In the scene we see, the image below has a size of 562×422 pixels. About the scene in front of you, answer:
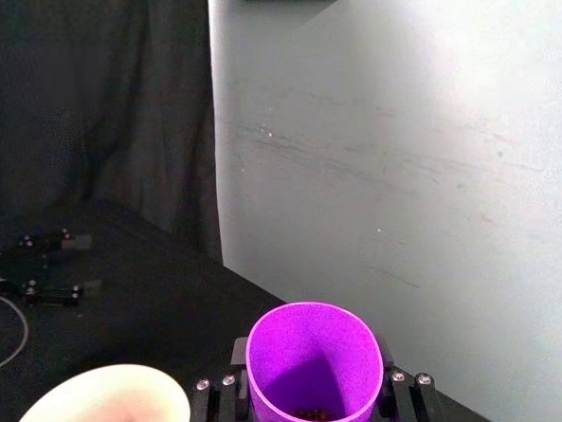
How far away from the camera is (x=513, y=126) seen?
58.5 centimetres

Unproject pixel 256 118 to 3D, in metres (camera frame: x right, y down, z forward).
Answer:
(-0.061, -0.230, 0.928)

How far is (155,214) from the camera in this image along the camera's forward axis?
39.71 inches

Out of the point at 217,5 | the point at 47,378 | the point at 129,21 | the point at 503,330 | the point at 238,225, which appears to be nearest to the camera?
the point at 47,378

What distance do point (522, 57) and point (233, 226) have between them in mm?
782

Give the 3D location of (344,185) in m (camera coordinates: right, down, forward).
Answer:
(0.138, -0.055, 0.811)

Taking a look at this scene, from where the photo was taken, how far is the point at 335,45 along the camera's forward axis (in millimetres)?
748

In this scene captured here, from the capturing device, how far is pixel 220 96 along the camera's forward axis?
3.251 feet

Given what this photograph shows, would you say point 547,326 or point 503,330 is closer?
point 547,326

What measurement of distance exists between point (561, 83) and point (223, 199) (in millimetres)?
811

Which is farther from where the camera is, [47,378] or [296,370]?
[47,378]

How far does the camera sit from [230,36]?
92.0 centimetres

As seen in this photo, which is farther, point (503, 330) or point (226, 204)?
point (226, 204)

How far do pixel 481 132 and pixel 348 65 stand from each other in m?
0.284

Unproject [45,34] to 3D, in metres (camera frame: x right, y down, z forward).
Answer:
(-0.464, -0.347, 0.733)

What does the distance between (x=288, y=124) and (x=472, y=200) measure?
427 millimetres

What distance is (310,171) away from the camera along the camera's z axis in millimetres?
860

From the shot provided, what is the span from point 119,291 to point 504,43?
0.708 meters

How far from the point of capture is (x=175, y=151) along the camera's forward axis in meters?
0.965

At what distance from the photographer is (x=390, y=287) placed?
80.0 centimetres

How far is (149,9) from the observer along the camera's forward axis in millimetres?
824

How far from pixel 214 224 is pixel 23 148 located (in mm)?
449

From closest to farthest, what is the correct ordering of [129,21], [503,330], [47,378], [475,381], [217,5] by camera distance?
[47,378], [503,330], [475,381], [129,21], [217,5]
